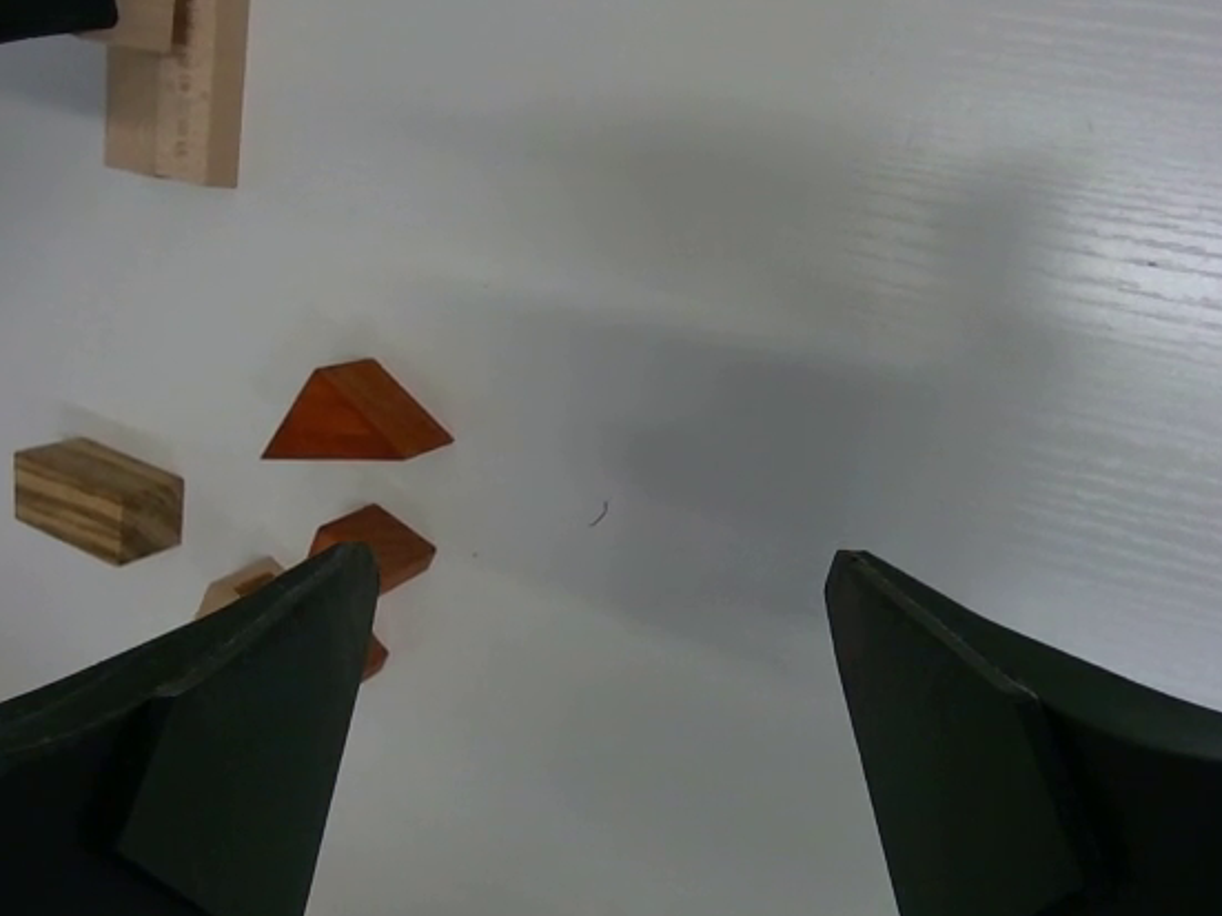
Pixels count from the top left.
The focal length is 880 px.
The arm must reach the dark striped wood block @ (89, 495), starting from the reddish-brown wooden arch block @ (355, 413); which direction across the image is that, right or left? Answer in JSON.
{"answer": "left"}

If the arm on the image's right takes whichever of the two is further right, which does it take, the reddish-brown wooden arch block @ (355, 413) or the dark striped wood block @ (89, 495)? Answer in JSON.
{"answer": "the reddish-brown wooden arch block"}

